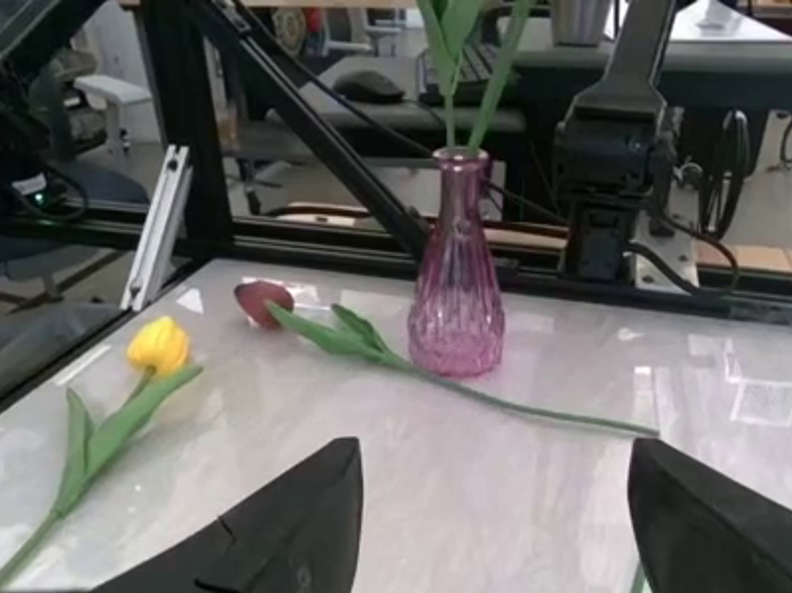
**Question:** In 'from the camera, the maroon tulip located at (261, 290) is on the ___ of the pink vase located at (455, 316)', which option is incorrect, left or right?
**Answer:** Right

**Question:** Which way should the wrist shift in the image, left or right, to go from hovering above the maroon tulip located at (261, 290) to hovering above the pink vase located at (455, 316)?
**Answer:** Right

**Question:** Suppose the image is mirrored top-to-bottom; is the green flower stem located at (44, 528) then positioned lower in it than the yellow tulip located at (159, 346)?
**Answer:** No

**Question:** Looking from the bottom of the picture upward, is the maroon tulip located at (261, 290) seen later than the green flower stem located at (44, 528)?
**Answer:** Yes

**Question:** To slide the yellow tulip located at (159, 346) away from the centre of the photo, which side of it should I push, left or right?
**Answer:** Right

